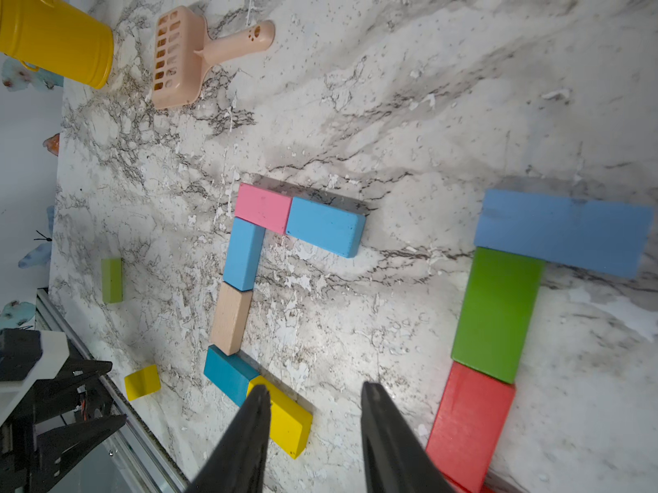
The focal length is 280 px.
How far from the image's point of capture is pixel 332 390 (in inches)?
8.42

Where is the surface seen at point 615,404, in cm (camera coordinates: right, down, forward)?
(13.3, 6.9, 14.0)

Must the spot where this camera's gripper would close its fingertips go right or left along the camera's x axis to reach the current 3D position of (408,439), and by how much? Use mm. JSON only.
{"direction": "right", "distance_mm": 26}

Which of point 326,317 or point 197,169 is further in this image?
point 197,169

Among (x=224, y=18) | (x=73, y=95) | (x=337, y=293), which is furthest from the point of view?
(x=73, y=95)

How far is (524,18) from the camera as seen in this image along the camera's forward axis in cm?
15.4

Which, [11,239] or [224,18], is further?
[11,239]

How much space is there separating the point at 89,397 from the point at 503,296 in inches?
22.87

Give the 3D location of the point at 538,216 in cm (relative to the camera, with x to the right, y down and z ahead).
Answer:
(10.0, -1.4, 14.0)

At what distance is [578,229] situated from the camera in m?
0.134

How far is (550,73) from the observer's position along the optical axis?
14.9cm

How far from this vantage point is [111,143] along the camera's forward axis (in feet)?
1.295

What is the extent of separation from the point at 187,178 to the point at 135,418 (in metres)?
0.320

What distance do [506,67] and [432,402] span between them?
18.6cm

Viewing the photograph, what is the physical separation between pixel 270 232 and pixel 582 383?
0.702 ft

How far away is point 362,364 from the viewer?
20.1 centimetres

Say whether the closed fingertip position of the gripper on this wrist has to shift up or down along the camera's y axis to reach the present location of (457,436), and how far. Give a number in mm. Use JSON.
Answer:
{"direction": "down", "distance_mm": 47}

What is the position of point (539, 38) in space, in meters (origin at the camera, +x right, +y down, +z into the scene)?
(0.109, -0.101, 0.151)

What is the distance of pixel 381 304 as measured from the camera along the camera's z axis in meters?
0.194

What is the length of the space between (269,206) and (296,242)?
36 mm

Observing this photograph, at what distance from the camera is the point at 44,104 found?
51.9cm

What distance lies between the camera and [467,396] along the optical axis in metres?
0.156

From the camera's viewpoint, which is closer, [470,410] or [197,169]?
[470,410]

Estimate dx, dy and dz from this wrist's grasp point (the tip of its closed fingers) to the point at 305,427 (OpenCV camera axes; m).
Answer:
(-0.012, 0.081, 0.120)

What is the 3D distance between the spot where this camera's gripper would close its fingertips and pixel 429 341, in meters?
0.109

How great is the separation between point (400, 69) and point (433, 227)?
3.94 inches

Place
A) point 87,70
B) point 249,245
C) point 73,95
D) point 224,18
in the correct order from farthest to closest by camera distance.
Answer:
1. point 73,95
2. point 87,70
3. point 224,18
4. point 249,245
